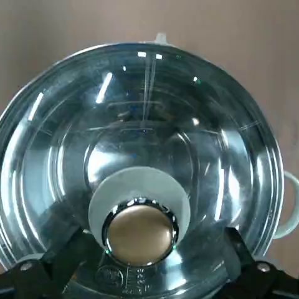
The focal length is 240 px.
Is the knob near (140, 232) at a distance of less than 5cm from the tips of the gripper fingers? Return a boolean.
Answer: True
